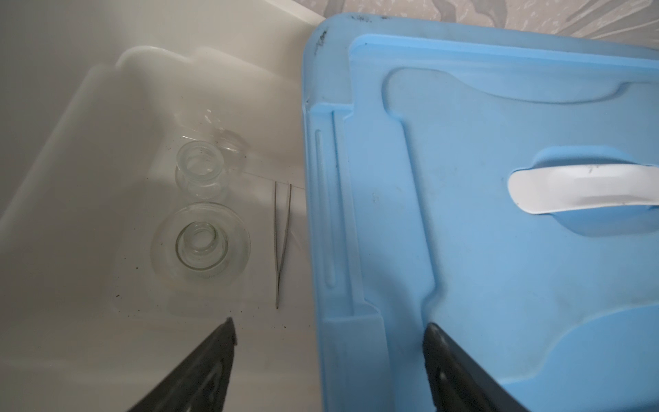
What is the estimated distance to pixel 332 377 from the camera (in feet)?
0.263

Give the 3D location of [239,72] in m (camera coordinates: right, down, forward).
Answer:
(-0.074, -0.104, 0.195)

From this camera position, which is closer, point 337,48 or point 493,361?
point 493,361

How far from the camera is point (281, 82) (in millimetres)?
198

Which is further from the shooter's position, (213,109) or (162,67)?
(213,109)

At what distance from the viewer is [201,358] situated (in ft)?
0.242

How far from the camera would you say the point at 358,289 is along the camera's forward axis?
9.0cm

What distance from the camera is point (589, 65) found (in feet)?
0.561

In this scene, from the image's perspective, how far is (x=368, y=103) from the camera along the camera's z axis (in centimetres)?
12.9

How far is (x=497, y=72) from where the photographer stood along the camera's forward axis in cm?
15.5

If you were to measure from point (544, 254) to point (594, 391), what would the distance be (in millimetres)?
56

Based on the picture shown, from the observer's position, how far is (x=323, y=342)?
8.4 centimetres

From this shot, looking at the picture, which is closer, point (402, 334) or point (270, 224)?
point (402, 334)

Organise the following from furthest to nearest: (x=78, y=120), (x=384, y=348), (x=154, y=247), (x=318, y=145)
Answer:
(x=154, y=247), (x=78, y=120), (x=318, y=145), (x=384, y=348)

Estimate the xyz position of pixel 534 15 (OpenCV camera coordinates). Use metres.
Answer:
(0.289, -0.247, 0.323)

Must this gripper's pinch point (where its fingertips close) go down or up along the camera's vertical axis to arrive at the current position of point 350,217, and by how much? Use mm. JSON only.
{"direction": "up", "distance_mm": 46}

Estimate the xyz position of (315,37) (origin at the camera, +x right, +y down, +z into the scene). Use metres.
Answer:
(-0.007, -0.087, 0.128)

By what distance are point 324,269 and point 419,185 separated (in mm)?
64

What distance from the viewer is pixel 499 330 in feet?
0.333

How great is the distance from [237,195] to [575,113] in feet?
0.992

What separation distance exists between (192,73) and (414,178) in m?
0.203

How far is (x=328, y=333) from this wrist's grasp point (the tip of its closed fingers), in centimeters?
1.3

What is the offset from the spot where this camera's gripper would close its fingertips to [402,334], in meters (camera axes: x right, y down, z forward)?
(0.031, -0.002, 0.001)

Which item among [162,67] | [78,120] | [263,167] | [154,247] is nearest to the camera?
[78,120]

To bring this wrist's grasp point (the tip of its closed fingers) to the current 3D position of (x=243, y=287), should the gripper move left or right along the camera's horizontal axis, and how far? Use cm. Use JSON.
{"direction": "left", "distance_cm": 9.1}

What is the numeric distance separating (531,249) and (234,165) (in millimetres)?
283

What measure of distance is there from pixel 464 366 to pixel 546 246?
3.56 inches
